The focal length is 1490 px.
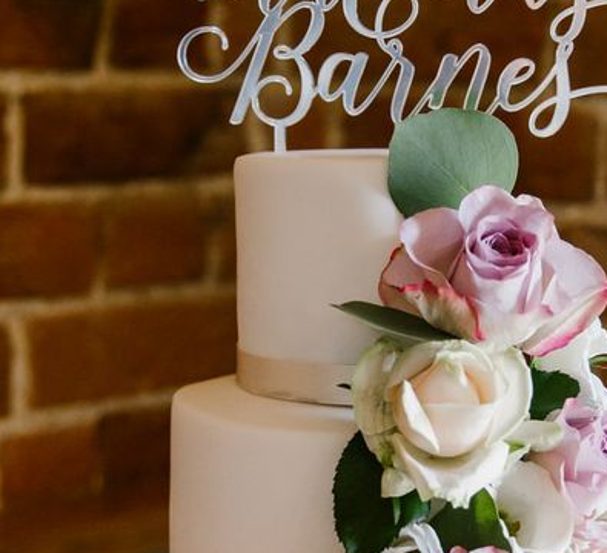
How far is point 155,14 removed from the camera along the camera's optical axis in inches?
57.9

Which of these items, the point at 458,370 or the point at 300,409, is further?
the point at 300,409

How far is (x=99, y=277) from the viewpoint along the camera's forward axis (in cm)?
145

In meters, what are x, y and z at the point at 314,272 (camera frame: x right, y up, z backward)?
(0.01, 0.00, -0.99)

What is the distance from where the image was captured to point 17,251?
4.53 ft

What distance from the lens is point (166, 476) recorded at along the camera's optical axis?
1536 millimetres

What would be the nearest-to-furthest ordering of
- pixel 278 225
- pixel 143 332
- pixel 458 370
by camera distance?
pixel 458 370 < pixel 278 225 < pixel 143 332

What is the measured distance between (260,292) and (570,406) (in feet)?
0.76

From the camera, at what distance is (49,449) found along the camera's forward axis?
1435 mm

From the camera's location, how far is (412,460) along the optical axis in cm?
85

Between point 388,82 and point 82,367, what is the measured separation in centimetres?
42

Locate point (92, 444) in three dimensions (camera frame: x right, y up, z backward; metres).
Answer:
(-0.21, -0.16, -1.47)

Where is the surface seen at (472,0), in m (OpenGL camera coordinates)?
(0.12, 0.19, -1.01)

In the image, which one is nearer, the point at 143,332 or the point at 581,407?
the point at 581,407

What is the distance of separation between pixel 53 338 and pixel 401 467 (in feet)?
2.04

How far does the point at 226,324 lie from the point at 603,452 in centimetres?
70

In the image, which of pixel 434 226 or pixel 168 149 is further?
pixel 168 149

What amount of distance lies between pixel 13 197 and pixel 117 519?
1.05 ft

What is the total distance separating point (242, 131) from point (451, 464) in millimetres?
783

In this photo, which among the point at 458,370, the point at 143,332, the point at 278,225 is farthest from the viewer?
the point at 143,332

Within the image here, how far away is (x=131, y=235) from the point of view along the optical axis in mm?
1472

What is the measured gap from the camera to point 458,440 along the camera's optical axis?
842 mm

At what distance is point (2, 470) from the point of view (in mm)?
1402
